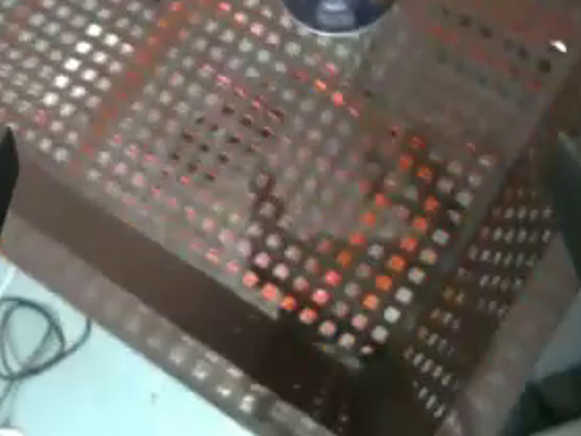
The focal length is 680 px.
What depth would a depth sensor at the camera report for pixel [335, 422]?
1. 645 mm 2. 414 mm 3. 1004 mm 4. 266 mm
4. 266 mm
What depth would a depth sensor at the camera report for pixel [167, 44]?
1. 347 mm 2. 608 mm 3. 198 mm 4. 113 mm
1. 347 mm
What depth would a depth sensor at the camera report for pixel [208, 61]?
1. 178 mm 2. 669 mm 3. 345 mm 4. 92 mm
3. 345 mm
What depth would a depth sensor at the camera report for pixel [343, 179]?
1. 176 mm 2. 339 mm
2. 339 mm
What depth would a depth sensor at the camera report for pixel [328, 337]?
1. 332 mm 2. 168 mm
1. 332 mm
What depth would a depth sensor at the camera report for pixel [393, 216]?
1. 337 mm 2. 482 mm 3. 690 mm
1. 337 mm
